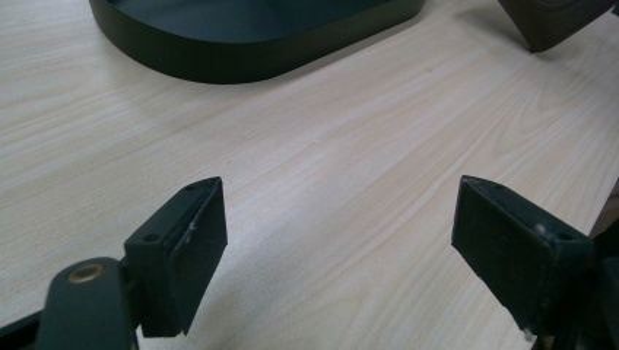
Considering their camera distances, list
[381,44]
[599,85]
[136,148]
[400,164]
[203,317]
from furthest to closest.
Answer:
1. [599,85]
2. [381,44]
3. [400,164]
4. [136,148]
5. [203,317]

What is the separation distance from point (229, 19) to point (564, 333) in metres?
0.234

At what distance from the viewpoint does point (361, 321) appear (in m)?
0.134

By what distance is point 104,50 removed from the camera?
0.591ft

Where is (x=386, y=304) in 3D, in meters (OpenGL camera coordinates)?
(0.035, -0.058, -0.141)

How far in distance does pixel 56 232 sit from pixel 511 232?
158 mm

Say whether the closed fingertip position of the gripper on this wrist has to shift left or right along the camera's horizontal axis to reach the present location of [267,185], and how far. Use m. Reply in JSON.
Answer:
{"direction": "left", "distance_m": 0.031}

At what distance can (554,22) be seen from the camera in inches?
10.72

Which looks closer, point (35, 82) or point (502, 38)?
point (35, 82)

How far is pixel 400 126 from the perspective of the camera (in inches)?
8.01

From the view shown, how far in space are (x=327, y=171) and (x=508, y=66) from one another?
217 mm

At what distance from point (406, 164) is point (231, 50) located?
0.387ft

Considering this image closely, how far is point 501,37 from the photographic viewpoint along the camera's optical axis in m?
0.302

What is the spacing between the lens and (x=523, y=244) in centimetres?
7.1

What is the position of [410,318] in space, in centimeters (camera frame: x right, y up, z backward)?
(4.6, -6.4, -13.9)

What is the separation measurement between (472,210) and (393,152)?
10.3 cm

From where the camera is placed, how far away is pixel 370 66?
0.751 ft

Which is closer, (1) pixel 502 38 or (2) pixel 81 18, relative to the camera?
(2) pixel 81 18

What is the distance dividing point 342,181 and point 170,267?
0.119m

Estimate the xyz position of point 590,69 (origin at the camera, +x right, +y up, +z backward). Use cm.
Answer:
(28.1, 10.5, -31.3)

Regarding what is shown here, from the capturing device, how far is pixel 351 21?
0.212 metres

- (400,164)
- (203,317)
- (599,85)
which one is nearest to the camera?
(203,317)

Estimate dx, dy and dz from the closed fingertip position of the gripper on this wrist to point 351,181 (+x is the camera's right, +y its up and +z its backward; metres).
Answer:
(0.013, 0.003, -0.059)

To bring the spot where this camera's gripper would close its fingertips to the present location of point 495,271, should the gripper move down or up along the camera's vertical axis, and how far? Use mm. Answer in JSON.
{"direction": "down", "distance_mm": 18}

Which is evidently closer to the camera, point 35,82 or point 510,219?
point 510,219

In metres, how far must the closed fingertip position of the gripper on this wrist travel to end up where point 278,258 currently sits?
0.048

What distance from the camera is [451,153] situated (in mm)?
201
